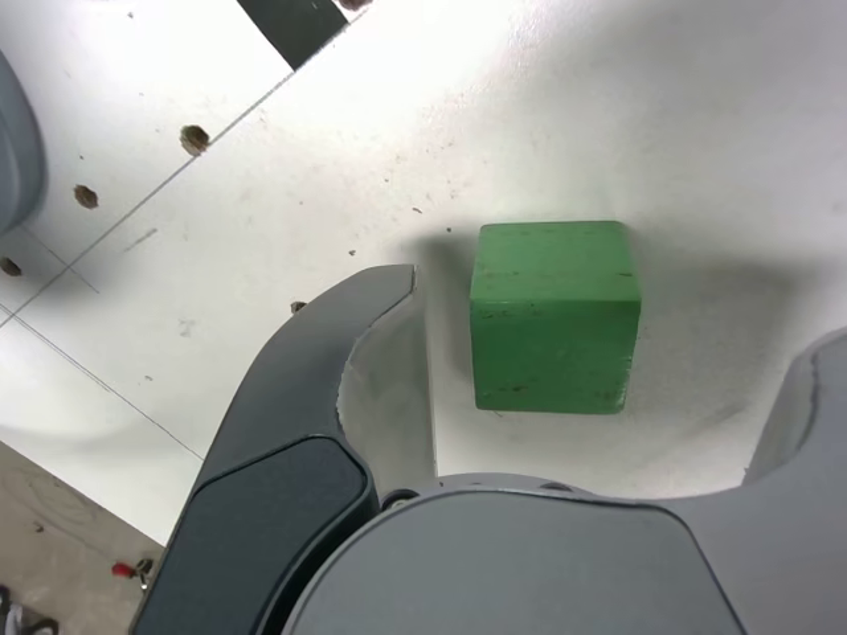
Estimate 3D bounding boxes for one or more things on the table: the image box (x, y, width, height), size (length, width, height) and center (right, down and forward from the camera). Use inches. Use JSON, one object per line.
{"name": "green wooden cube", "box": [470, 221, 171, 193], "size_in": [1.5, 1.4, 1.8], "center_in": [1.4, -0.1, 5.7]}

